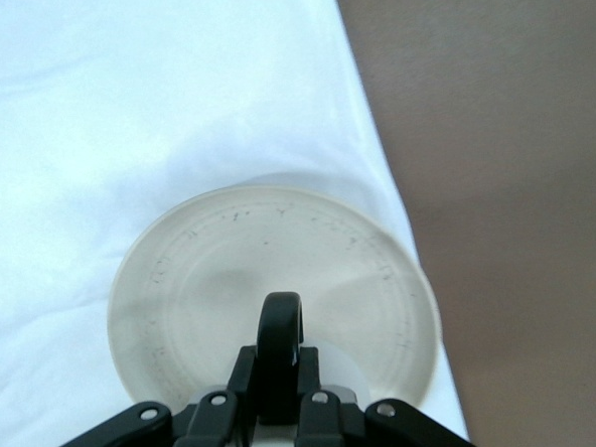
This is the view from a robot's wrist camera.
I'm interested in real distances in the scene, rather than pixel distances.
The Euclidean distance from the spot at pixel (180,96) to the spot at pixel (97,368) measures 228 mm.
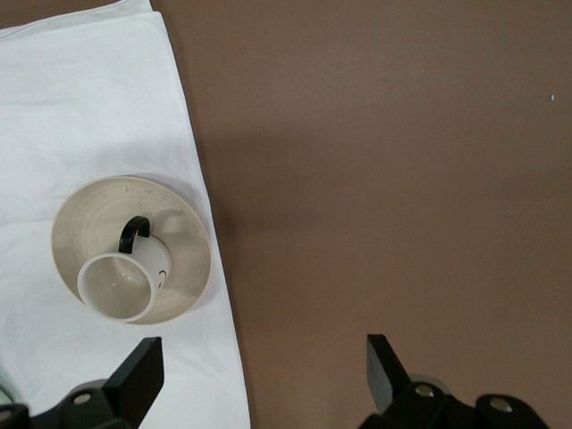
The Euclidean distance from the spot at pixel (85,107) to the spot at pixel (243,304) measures 356 mm.
